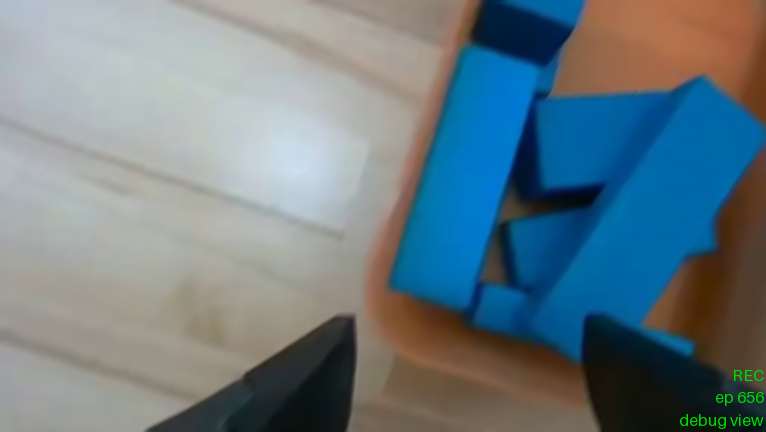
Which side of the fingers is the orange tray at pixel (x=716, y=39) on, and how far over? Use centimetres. Right: 11.0 cm.
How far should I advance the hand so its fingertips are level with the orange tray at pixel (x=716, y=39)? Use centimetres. 11.9 cm.
